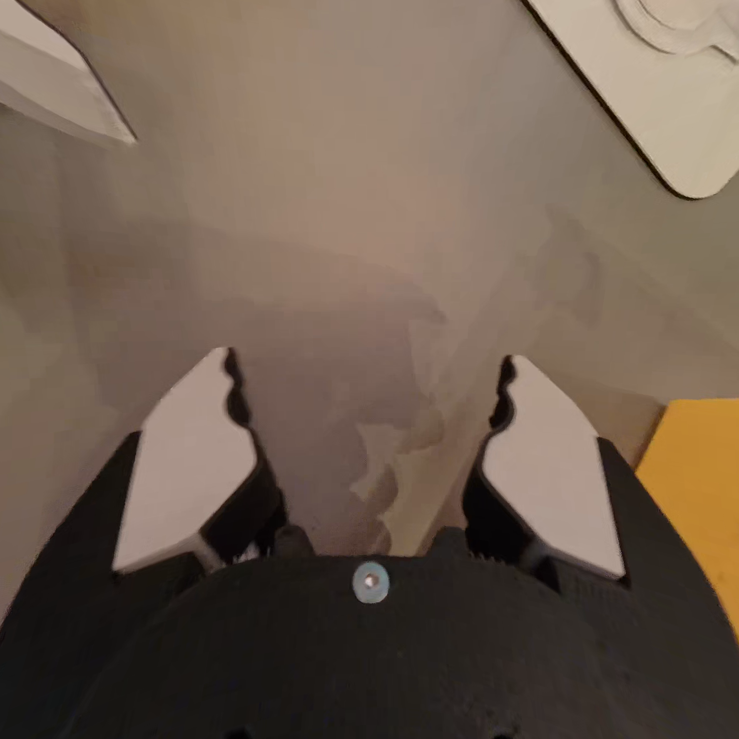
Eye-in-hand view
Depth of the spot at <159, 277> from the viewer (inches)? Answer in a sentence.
That's 5.5 in.
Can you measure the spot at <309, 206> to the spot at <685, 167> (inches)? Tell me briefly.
About 9.1 in.
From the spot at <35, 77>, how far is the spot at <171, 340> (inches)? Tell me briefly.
3.4 in
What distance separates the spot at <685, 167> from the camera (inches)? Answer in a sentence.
The depth is 7.5 in.
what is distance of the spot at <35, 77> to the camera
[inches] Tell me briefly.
3.1 in, roughly.
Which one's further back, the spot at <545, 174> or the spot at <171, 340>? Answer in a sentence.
That would be the spot at <545, 174>.
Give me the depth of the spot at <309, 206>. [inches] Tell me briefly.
Roughly 6.1 in from the viewpoint.
